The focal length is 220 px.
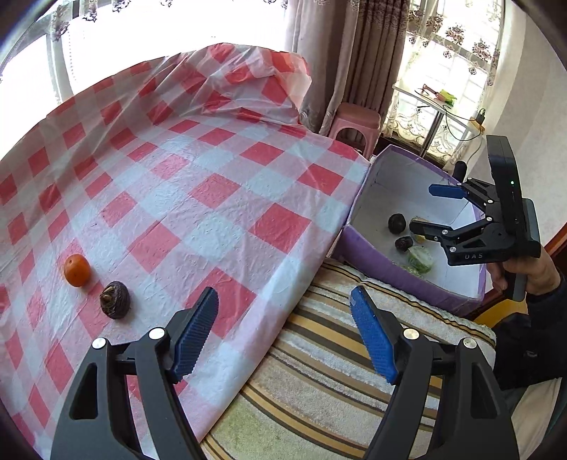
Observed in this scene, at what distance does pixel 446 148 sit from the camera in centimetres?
139.8

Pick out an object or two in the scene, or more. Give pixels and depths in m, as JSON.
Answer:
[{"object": "striped sofa cushion", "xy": [337, 389], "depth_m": 0.142}, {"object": "pink stool", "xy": [354, 119], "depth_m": 1.068}, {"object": "dark brown fruit", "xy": [115, 300], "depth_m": 0.165}, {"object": "small side table", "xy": [436, 103], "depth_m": 0.871}, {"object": "red-checked tablecloth", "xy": [198, 198], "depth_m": 0.279}]

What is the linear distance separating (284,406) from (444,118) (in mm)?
2026

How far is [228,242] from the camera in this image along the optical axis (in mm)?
243

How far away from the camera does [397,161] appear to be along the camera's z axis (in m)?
0.44

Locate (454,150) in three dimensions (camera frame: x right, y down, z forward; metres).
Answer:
(1.453, -0.721, 1.353)

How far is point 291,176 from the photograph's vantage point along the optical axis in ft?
1.04

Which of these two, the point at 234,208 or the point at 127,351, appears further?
the point at 234,208

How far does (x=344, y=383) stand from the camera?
5.75 inches

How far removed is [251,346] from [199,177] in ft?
0.82

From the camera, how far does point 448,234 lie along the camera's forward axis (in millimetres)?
179

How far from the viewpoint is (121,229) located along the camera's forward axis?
238mm

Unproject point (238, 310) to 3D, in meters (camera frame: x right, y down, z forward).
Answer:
(-0.045, 0.073, 0.199)

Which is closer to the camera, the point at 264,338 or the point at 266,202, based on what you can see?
the point at 264,338

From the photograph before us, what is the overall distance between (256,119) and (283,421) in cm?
50.2

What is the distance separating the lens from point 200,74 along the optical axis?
1.266 feet

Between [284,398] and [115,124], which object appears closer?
[284,398]

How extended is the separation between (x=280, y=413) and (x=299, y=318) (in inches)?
3.83
